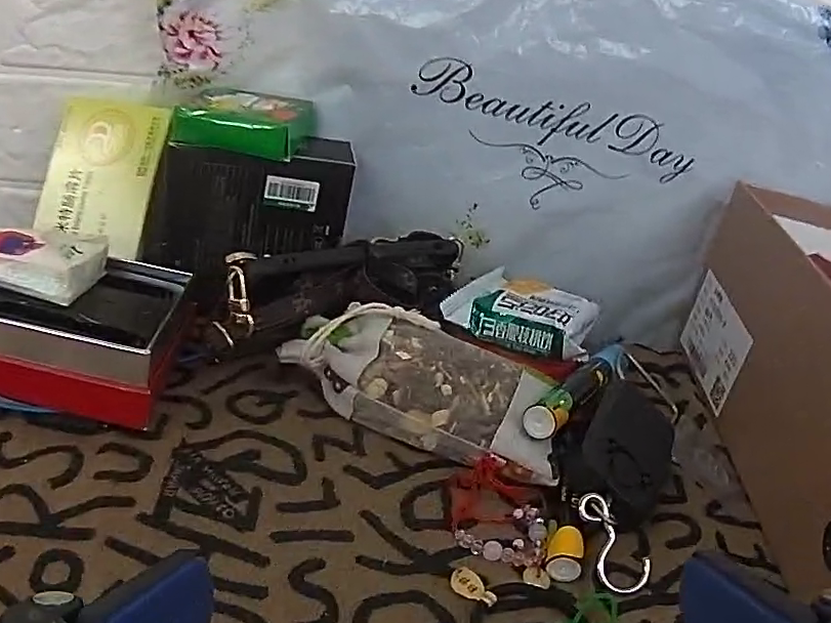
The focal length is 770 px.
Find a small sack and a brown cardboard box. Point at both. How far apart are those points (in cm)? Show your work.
Small sack: pixel (411, 382), depth ≈ 34.2 cm
Brown cardboard box: pixel (826, 433), depth ≈ 31.2 cm
Offset in the image plane ≈ 18.8 cm
Depth offset = 34.2 - 31.2 = 3.0 cm
Straight-line distance = √(offset in the image plane² + depth offset²) = √(18.8² + 3.0²) = 19.0 cm
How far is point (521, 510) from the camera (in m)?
0.329
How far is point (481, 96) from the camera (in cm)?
40.3
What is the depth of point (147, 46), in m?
0.390
